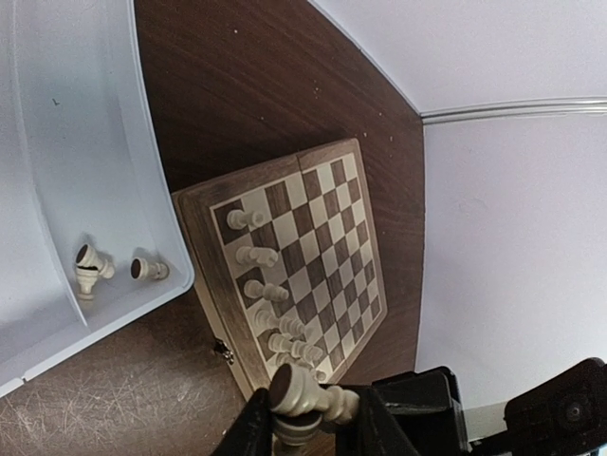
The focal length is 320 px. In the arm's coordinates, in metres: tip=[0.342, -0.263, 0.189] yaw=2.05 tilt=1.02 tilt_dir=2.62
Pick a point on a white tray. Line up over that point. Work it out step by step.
White tray: at (82, 178)
Spot straight below the gripper: (315, 403)
Offset right in the picture ≈ -0.031 m
Offset up in the picture ≈ 0.097 m
Picture right, in the arm's axes = (cos(yaw), sin(yaw)) = (cos(2.05), sin(2.05)) = (-0.461, 0.887)
Picture up, in the arm's axes = (-sin(yaw), cos(yaw)) = (-0.887, -0.461)
Move = offset right × picture right + offset up × picture up = -0.031 × (-0.461, 0.887) + 0.097 × (-0.887, -0.461) = (-0.072, -0.072) m
New position = tip + move = (0.342, -0.263) + (-0.072, -0.072) = (0.270, -0.335) m
Distance to move = √((-0.072)² + (-0.072)²) = 0.102 m
Lined up before the move (within 0.02 m)? 0.102 ≥ 0.02, so no
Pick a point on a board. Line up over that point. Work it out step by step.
Board: at (310, 194)
Spot straight below the gripper: (315, 403)
Offset right in the picture ≈ 0.194 m
Offset up in the picture ≈ 0.113 m
Picture right, in the arm's axes = (cos(yaw), sin(yaw)) = (cos(2.05), sin(2.05)) = (-0.461, 0.887)
Picture up, in the arm's axes = (-sin(yaw), cos(yaw)) = (-0.887, -0.461)
Move = offset right × picture right + offset up × picture up = 0.194 × (-0.461, 0.887) + 0.113 × (-0.887, -0.461) = (-0.190, 0.120) m
New position = tip + move = (0.342, -0.263) + (-0.190, 0.120) = (0.152, -0.143) m
Distance to move = √((-0.190)² + 0.120²) = 0.225 m
Lined up before the move (within 0.02 m)? 0.225 ≥ 0.02, so no
